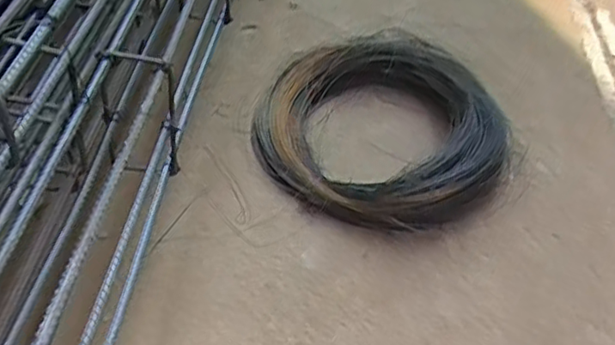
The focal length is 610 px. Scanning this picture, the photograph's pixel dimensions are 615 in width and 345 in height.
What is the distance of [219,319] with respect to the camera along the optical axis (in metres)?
0.670

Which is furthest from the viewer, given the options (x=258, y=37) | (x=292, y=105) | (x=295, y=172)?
(x=258, y=37)

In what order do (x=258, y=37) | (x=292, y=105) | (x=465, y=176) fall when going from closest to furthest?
(x=465, y=176) → (x=292, y=105) → (x=258, y=37)

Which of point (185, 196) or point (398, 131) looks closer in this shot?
point (185, 196)

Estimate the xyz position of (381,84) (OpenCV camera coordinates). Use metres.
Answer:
(0.112, -0.133, 0.928)

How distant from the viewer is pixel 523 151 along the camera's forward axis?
2.807ft

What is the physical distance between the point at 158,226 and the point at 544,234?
471mm

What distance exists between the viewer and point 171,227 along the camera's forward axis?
2.445 ft

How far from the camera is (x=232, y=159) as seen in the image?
33.13 inches

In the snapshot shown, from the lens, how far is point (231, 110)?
91.8 cm

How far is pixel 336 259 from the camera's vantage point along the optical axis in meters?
0.726

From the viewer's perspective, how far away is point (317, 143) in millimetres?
850

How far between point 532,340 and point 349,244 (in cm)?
22.8

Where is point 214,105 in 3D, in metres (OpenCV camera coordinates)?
(-0.141, -0.101, 0.929)

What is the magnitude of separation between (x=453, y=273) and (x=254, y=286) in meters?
0.232

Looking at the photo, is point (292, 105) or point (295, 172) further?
point (292, 105)

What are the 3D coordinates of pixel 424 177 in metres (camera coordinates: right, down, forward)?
(0.138, 0.006, 0.723)

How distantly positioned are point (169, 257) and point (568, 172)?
1.750 ft

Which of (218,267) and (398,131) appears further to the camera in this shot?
(398,131)

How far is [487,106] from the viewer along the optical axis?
85.7 cm

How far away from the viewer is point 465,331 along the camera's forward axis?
0.661 m

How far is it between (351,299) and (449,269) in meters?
0.126

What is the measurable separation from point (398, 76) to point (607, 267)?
389mm
